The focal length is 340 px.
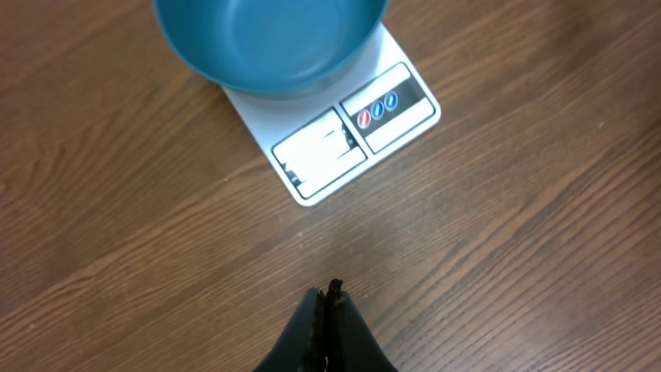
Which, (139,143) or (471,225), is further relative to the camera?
(139,143)

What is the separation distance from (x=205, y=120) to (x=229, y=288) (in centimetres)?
16.2

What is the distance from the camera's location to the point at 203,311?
0.307m

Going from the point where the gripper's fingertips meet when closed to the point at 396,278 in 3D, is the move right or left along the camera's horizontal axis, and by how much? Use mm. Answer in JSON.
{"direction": "right", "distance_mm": 57}

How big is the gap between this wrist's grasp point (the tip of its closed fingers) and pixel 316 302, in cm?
1.5

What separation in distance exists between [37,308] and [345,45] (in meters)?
0.378

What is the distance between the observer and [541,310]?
28.6cm

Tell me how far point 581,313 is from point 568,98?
7.45 inches

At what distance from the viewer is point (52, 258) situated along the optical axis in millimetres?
323

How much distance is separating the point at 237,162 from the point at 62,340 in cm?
23.6

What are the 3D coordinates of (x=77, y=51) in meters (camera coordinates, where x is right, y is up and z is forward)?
(-0.264, 0.141, 0.345)

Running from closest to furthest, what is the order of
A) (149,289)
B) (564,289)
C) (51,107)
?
(564,289) → (149,289) → (51,107)

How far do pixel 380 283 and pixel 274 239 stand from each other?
104mm

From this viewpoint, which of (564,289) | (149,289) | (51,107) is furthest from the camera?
(51,107)

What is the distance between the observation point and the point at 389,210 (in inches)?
11.96

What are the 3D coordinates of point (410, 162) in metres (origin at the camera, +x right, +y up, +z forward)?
(0.071, 0.022, 0.306)

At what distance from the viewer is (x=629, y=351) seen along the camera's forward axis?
0.278 metres

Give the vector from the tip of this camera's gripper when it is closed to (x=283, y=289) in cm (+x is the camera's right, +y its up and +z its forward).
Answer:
(-4.3, -5.9, 20.9)

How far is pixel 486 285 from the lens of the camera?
291 mm

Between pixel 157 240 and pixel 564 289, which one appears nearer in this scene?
pixel 564 289

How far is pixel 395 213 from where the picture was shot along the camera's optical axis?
0.995 ft

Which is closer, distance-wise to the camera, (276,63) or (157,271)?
(276,63)

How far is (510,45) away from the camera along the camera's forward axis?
310mm

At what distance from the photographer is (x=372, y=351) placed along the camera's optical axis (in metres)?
0.060

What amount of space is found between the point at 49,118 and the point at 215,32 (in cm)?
20.8

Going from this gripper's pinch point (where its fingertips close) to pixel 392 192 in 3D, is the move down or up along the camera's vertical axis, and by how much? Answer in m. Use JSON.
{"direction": "up", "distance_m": 0.029}

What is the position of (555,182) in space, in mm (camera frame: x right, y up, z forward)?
(198, 4, 295)
